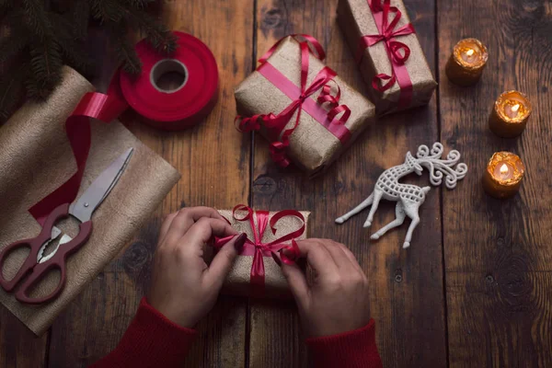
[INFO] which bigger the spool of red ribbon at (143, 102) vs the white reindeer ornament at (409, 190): the spool of red ribbon
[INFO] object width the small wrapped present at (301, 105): 0.117 m
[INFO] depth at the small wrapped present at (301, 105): 1.025 m
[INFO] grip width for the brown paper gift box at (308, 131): 0.118 m
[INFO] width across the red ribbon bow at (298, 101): 0.135 m
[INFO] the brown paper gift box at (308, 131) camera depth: 1.020 m
